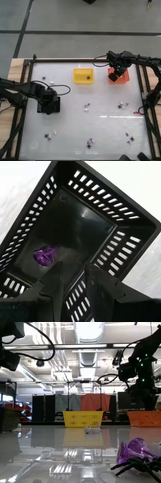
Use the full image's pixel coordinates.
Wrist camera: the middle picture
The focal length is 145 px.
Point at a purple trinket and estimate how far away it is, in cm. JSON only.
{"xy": [45, 256], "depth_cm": 17.6}
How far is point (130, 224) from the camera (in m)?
0.15
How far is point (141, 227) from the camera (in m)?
0.14
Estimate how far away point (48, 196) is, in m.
0.15
